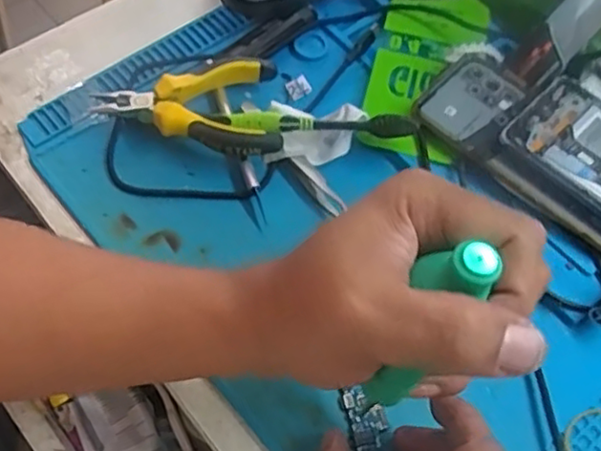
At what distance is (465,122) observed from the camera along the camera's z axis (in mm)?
440

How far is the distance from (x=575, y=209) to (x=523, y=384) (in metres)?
0.115

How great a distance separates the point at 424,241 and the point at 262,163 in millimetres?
195

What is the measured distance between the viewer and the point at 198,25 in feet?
1.581

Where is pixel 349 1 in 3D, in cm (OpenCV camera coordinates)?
(3.1, -15.3, 50.1)

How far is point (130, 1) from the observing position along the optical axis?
0.497 metres

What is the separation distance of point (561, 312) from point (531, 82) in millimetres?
161

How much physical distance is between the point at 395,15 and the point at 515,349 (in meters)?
0.335

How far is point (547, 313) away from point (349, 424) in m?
0.141

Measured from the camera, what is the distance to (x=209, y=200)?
0.409 m

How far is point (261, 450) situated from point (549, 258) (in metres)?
0.213

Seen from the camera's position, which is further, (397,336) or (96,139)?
(96,139)

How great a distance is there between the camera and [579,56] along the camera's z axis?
46.6 cm

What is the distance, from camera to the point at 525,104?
447 millimetres

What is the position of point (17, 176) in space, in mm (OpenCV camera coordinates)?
(-181, -29, 407)

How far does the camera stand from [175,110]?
0.403 m

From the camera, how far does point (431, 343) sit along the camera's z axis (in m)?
0.206

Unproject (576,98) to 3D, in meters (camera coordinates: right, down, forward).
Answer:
(0.174, -0.075, 0.452)

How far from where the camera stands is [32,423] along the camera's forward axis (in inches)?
13.46
